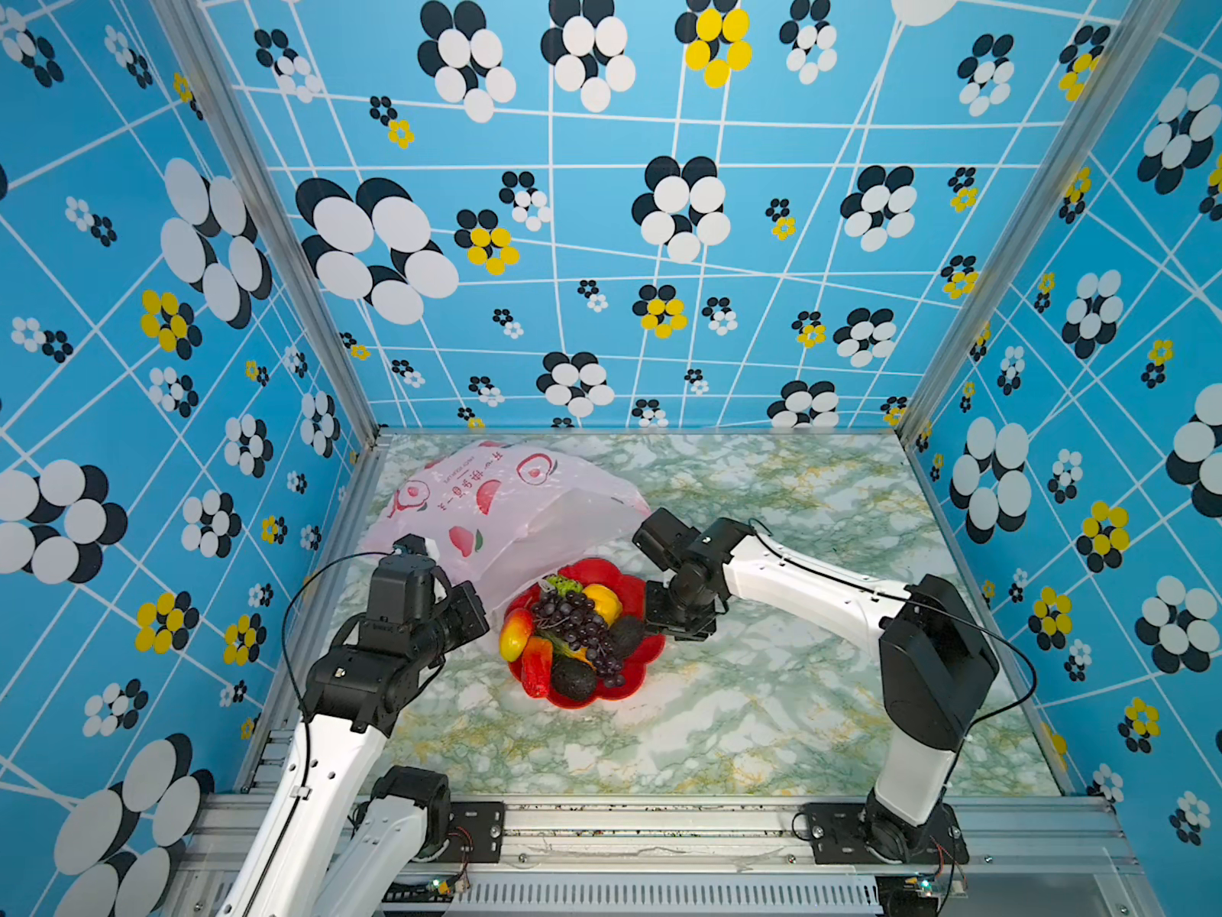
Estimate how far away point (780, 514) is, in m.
1.095
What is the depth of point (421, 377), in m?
1.167
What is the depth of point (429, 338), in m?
1.093
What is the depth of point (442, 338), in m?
1.089
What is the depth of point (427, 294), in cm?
101.9
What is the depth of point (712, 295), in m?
1.036
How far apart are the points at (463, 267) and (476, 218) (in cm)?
9.4
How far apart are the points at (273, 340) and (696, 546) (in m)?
0.770
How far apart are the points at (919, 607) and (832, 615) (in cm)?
7.6
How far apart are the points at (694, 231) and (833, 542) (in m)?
0.611
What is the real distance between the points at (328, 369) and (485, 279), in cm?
36.6
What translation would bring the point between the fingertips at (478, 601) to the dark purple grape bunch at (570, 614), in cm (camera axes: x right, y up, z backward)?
12.2, -3.8, -8.1
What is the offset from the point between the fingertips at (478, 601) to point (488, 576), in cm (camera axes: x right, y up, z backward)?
-0.8, 1.6, -10.4
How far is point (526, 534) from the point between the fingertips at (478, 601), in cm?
15.6
